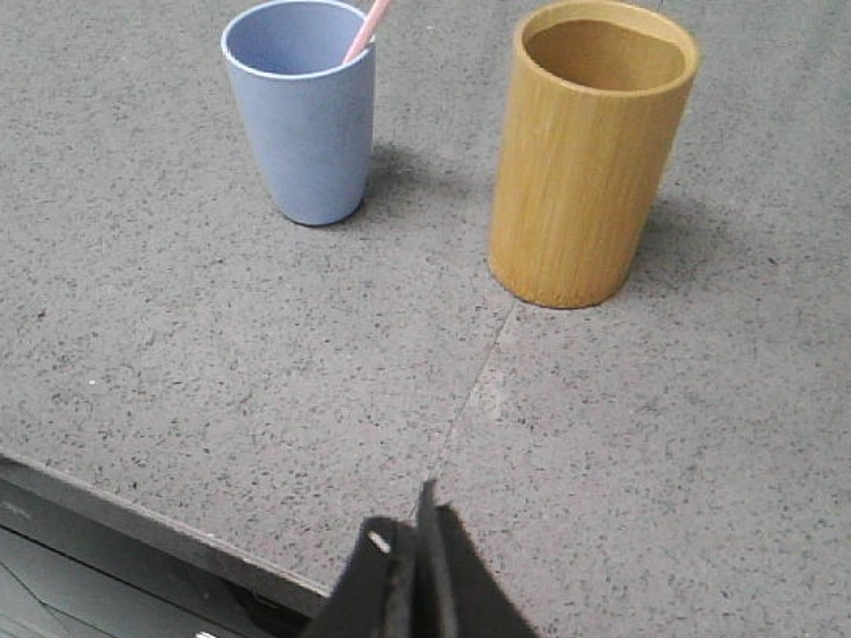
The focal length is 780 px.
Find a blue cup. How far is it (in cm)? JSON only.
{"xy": [305, 106], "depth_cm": 38.7}
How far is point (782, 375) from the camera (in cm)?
39.4
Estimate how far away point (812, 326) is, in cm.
41.5
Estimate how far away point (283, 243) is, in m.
0.457
